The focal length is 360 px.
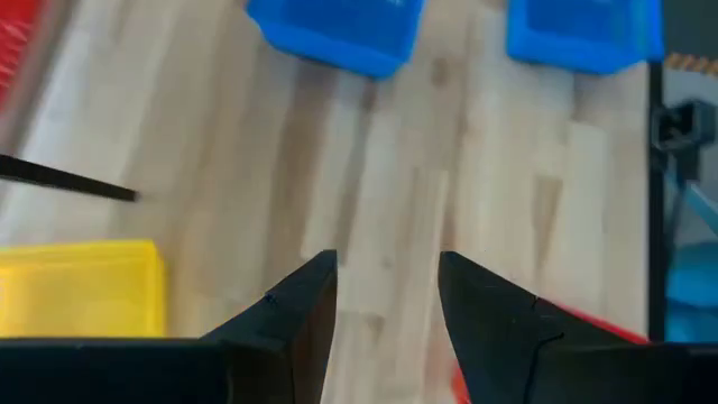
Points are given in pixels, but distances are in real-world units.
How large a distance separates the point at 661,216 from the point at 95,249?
0.576 m

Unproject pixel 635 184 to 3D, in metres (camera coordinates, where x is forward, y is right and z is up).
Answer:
(0.410, 0.313, 0.024)

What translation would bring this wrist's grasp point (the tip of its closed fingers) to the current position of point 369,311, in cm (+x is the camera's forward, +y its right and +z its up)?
(23.7, -0.2, -8.2)

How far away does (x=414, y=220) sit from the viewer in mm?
369

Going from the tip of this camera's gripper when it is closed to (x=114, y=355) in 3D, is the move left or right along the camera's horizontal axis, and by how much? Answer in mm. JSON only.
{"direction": "left", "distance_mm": 34}

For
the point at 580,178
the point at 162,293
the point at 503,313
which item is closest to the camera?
the point at 503,313

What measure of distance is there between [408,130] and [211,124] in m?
0.201

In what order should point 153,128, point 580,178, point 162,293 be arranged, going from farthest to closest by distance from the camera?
point 580,178 > point 153,128 > point 162,293

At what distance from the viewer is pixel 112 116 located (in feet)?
1.145

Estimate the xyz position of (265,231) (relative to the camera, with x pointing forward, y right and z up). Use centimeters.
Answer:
(34.8, -9.2, -2.5)

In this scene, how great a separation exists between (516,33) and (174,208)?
0.395m

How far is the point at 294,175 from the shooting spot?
1.185 ft

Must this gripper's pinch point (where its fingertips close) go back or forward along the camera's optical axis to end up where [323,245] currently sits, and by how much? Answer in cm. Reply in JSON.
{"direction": "forward", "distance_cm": 24.3}

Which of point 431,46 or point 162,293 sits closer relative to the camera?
point 162,293

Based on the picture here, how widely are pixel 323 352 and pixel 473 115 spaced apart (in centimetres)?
36.8

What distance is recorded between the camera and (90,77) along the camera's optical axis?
0.353 metres

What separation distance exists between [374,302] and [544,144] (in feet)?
0.847

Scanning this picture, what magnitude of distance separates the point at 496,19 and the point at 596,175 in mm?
215

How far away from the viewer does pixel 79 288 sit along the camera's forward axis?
1.037ft

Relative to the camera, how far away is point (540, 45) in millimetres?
384

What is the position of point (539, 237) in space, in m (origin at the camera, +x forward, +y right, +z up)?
(0.383, 0.188, -0.034)

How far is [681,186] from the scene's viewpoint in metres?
0.402

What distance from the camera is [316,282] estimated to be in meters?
0.082

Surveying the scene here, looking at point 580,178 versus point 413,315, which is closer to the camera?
point 413,315

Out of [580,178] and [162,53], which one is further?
[580,178]

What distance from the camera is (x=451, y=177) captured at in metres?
0.383

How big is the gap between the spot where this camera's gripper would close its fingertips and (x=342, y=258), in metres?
0.247
